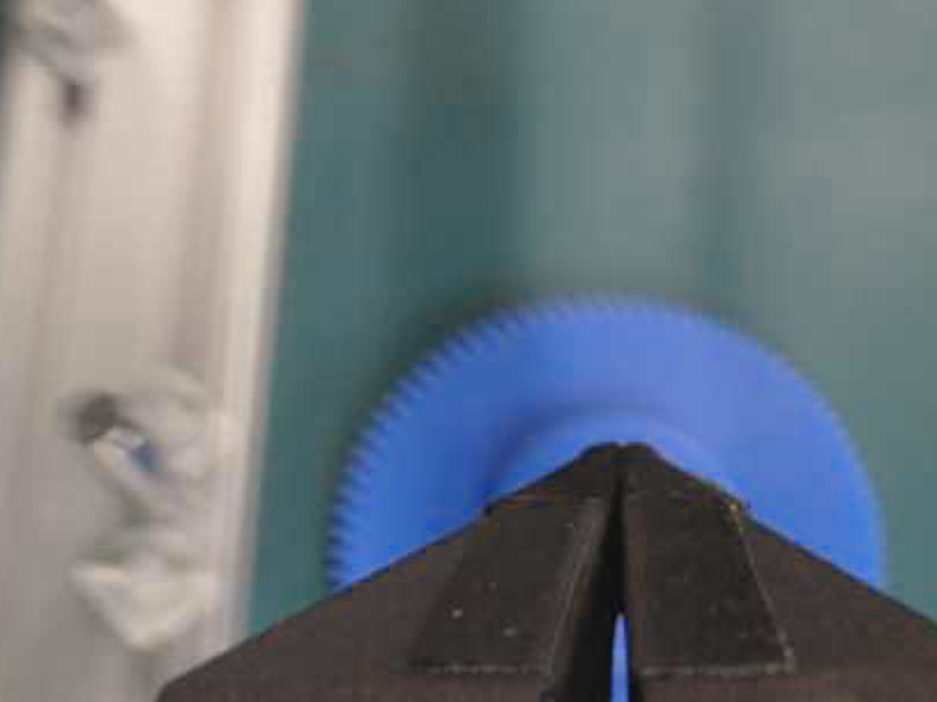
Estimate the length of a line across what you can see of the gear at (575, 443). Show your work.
Actual span ≈ 11.6 cm
Edges: (357, 444), (850, 442)
Span in the image = sqrt((850 - 357)^2 + (444 - 442)^2) = 493 px
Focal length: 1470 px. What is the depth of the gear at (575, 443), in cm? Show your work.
Distance from the camera = focal length * actual span / span in the image = 1470 * 11.6 / 493 = 34.6 cm
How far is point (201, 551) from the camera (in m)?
0.315
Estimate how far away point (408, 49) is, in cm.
39.4
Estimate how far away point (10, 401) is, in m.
0.322
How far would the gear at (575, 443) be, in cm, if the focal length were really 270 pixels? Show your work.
Distance from the camera = focal length * actual span / span in the image = 270 * 11.6 / 493 = 6.4 cm
